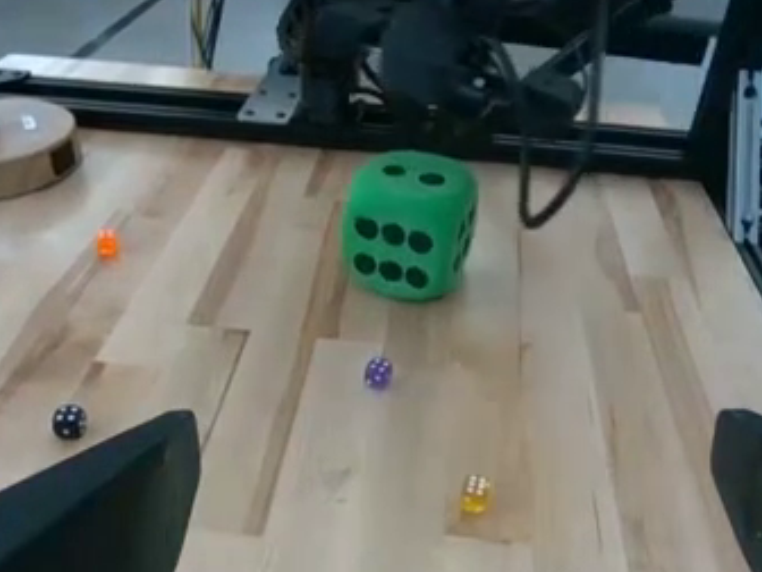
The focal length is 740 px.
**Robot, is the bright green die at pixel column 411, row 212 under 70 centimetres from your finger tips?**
Yes

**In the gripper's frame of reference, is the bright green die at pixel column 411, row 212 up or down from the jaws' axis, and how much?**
4.9 centimetres down

